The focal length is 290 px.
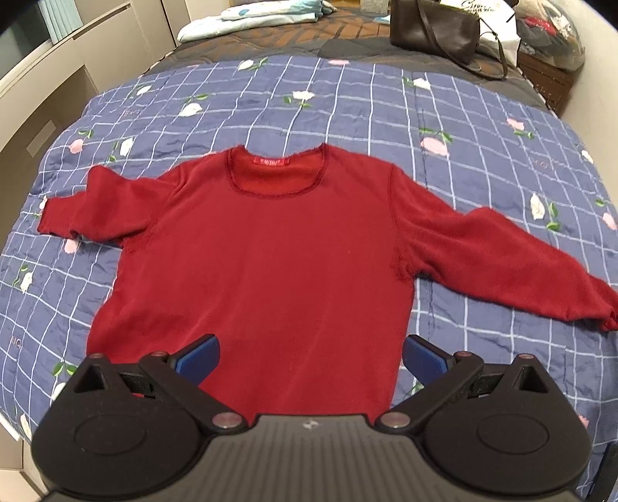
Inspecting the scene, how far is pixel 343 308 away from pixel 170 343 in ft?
0.681

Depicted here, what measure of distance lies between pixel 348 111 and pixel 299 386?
0.462 metres

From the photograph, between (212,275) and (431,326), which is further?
(212,275)

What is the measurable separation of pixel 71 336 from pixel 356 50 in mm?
1019

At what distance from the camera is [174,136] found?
0.489m

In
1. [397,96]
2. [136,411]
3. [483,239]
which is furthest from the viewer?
[397,96]

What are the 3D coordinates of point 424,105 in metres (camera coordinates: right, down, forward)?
(0.229, -0.329, 0.478)

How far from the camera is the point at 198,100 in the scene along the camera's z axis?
1.757 feet

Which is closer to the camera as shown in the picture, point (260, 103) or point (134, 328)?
point (134, 328)

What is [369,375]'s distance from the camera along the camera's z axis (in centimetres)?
27.5

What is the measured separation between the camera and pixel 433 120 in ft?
1.493

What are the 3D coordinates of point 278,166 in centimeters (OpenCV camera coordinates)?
(-5.1, -16.0, 42.6)

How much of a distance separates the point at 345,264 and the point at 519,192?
1.100 feet

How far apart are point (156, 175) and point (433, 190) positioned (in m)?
0.473

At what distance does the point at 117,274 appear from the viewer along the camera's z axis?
1.156ft

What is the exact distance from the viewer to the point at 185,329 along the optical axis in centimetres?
31.3

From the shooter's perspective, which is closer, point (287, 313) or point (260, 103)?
point (287, 313)

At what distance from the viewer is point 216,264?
1.157 feet

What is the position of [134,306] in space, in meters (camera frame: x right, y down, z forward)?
(-0.226, 0.049, 0.316)

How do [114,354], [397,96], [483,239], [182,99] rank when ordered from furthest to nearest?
[182,99], [397,96], [483,239], [114,354]

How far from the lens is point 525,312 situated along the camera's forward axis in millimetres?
293

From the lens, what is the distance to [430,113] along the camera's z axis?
464mm

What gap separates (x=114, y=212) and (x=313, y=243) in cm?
34.0
